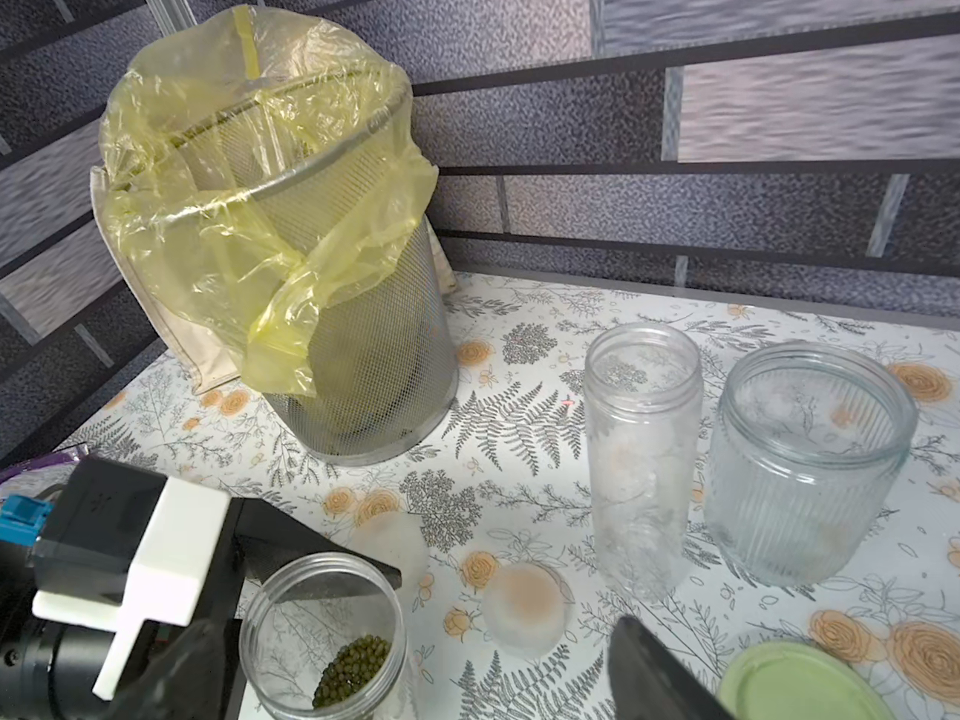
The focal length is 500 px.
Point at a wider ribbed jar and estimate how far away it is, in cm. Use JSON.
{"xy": [814, 428], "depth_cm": 24.9}
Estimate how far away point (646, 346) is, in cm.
25.8
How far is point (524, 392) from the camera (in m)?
0.49
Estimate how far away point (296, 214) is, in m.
0.30
